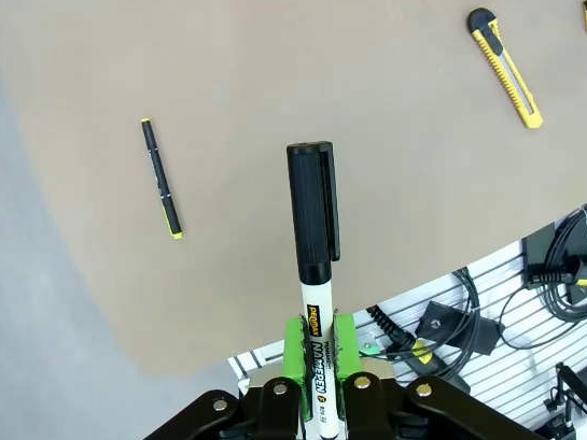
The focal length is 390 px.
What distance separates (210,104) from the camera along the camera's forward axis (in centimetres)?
38.8

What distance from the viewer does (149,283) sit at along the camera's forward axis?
0.435 m

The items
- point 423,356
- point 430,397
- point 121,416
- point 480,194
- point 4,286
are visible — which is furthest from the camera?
point 121,416

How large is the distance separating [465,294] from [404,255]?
0.747 feet

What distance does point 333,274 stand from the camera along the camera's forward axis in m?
0.422

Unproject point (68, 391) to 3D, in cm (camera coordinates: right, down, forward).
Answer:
(-109.0, 82.7, 153.9)

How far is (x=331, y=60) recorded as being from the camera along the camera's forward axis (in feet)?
1.222

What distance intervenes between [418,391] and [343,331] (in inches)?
1.57

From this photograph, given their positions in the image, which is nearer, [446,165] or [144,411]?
[446,165]

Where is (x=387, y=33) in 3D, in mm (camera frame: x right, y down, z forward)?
(96, -192, 363)

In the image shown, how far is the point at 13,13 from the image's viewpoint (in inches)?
14.47

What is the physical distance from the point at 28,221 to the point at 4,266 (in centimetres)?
29.4

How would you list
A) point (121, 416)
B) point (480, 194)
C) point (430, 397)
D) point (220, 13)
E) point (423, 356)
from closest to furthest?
point (430, 397), point (220, 13), point (480, 194), point (423, 356), point (121, 416)

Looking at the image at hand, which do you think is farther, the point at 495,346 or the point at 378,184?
the point at 495,346

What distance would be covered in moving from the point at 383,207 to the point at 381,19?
0.198 meters

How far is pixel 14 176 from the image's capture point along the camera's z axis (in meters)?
1.312

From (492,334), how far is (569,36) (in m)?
0.467

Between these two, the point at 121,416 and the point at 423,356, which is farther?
the point at 121,416

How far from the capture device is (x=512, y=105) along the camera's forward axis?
0.371 meters

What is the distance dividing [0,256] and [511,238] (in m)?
1.860

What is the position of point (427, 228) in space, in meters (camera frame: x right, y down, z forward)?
(0.145, 0.009, 0.406)

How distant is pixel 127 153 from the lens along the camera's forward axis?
402mm

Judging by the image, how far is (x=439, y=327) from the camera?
1.859 ft
